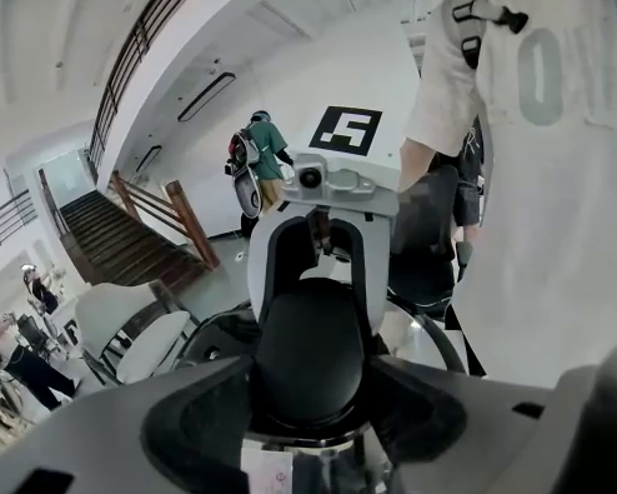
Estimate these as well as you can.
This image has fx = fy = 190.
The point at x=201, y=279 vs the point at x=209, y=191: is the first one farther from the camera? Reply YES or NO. NO
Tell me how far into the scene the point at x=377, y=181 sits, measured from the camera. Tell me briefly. About 0.15 m from the camera.
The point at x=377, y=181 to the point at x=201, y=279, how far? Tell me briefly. Around 2.69 m, point to point.
